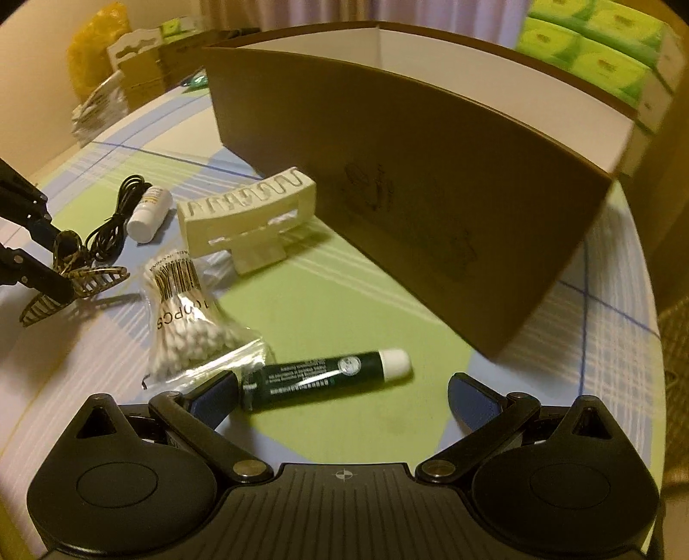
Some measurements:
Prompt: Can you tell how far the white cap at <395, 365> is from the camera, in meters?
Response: 0.144

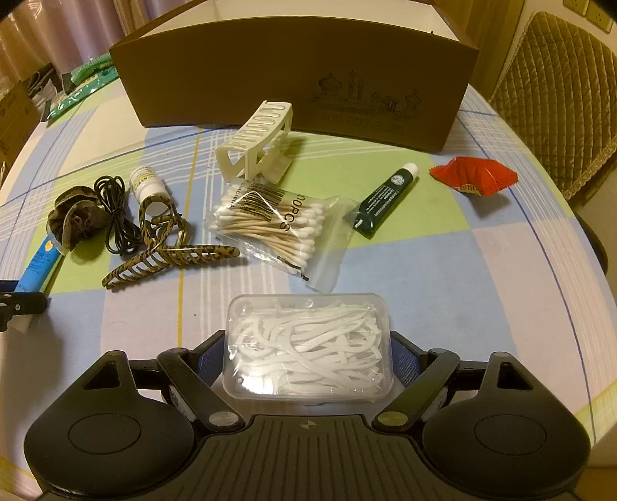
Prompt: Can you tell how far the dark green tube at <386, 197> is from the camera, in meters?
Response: 0.200

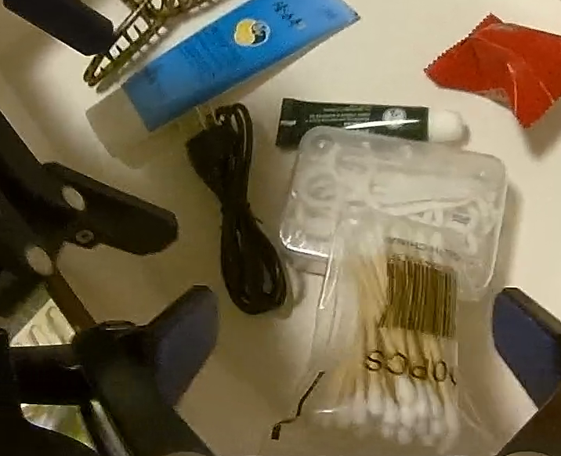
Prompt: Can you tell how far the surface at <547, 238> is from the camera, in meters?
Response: 0.228

